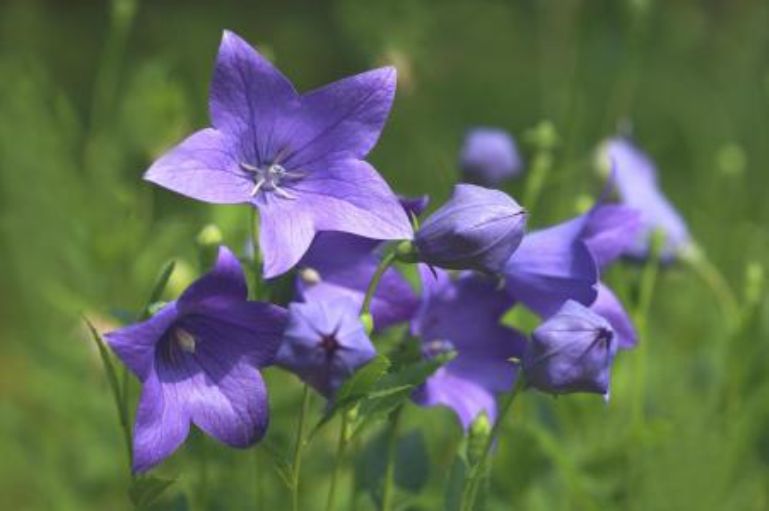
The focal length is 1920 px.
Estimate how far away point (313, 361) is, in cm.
42.5
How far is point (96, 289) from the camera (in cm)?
76.8
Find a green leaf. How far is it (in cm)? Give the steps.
Location: (354, 388)
Endpoints: (310, 436), (387, 358)
Span in the image = sqrt((387 - 310)**2 + (436 - 358)**2) = 110 px
Actual span ~ 2.5 cm
Distance from the camera = focal length * actual span / span in the image = 1920 * 2.5 / 110 = 43.6 cm
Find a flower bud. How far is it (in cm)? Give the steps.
Location: (472, 231)
Endpoints: (417, 250), (525, 212)
Span in the image = sqrt((525 - 417)**2 + (250 - 212)**2) = 114 px
Actual span ~ 2.6 cm
Distance from the camera = focal length * actual span / span in the image = 1920 * 2.6 / 114 = 43.8 cm
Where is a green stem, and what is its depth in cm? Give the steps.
Location: (716, 287)
Endpoints: (696, 253), (737, 322)
Span in the image = sqrt((737 - 696)**2 + (322 - 253)**2) = 80 px
Actual span ~ 2.9 cm
Distance from the camera = focal length * actual span / span in the image = 1920 * 2.9 / 80 = 69.6 cm
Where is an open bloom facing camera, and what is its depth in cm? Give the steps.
Location: (289, 154)
Endpoints: (200, 130), (405, 216)
Span in the image = sqrt((405 - 200)**2 + (216 - 130)**2) = 222 px
Actual span ~ 5.3 cm
Distance from the camera = focal length * actual span / span in the image = 1920 * 5.3 / 222 = 45.8 cm
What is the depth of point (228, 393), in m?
0.450
